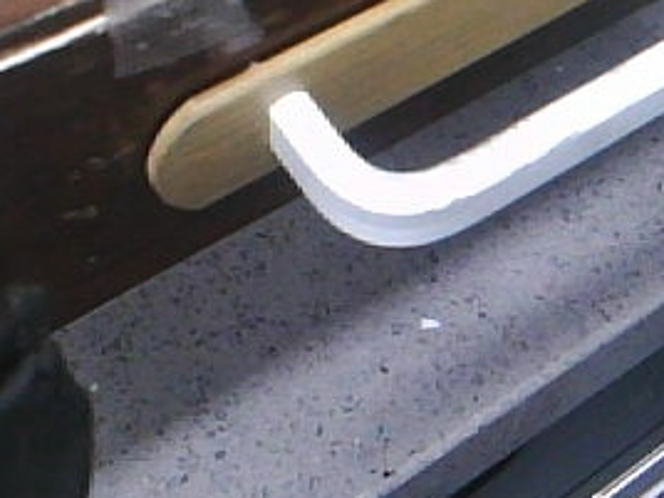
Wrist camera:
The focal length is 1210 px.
From the surface at x=80, y=367, how far is the surface at x=459, y=194?
a) 12.4 cm
b) 17.6 cm
Answer:
b
From the surface at x=60, y=127, how far is the surface at x=144, y=459?
a) 7.5 cm
b) 16.4 cm
c) 3.5 cm
Answer:
b
From the surface at x=419, y=53, how far is the surface at x=335, y=112?
Answer:
1.7 cm
Is the surface at x=419, y=53 nearer to the point the photo was taken from than the surface at x=571, y=375?
a) Yes
b) No
Answer:
a
Check if the surface at x=60, y=127 is closer to camera than the surface at x=335, y=112.
a) Yes
b) No
Answer:
a
how far away is the surface at x=144, y=459 from the camera in this shot
a) 12.2 cm
b) 19.7 cm
c) 31.7 cm
Answer:
c
